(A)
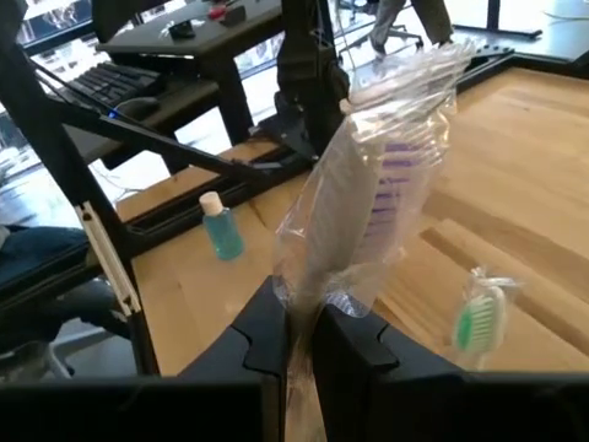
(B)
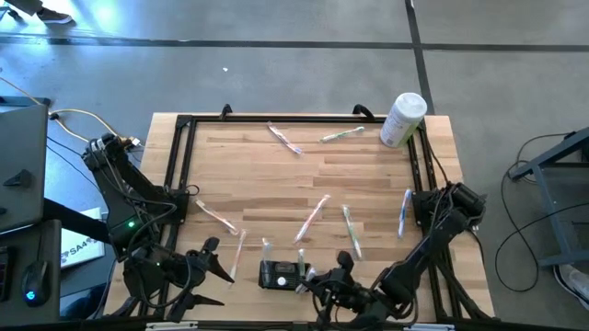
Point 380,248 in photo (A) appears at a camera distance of nine centimetres.
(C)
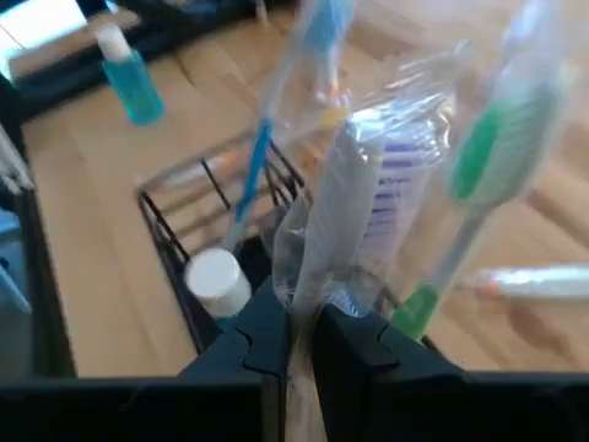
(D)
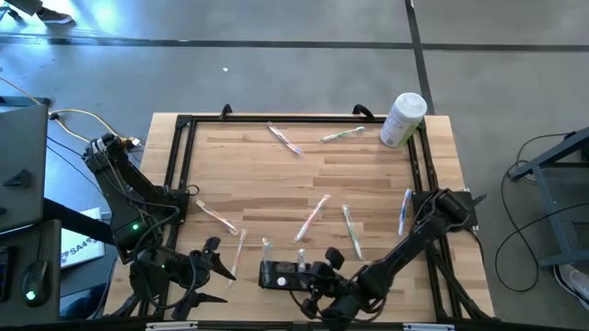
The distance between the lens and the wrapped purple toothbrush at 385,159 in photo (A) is eight centimetres.
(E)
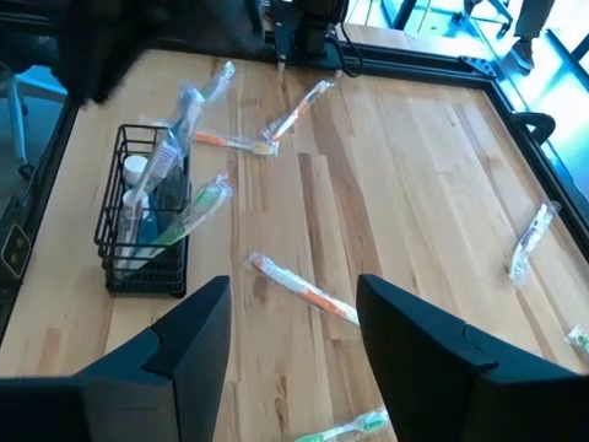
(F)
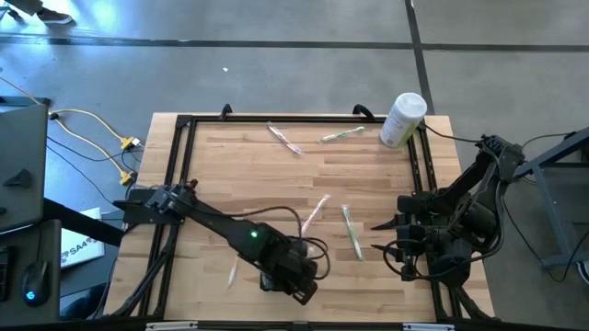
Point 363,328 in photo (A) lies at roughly seven centimetres from the camera.
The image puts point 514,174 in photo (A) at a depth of fifty centimetres.
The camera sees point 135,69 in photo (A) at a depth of ninety-nine centimetres.
